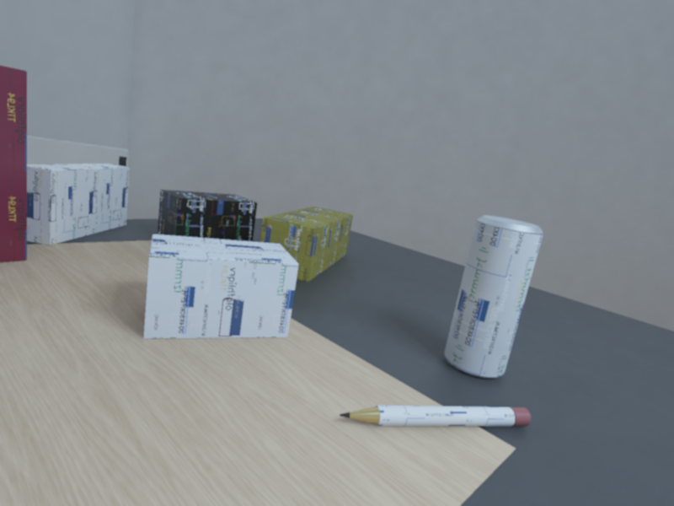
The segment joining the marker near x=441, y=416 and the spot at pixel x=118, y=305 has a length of 293 mm.
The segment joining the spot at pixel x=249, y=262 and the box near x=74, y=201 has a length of 341 mm.
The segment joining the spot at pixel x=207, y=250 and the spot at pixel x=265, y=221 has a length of 198 mm.
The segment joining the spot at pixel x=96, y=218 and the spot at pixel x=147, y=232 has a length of 76 mm.
